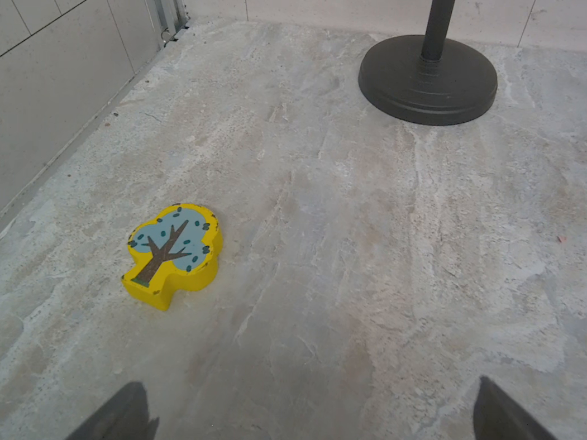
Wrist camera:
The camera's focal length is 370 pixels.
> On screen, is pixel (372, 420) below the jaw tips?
yes
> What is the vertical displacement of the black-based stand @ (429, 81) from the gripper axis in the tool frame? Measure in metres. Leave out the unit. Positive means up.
+0.019
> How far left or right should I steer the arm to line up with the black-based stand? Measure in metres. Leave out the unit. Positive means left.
-0.094
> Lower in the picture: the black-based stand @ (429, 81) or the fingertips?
the fingertips
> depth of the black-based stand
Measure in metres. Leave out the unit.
0.300
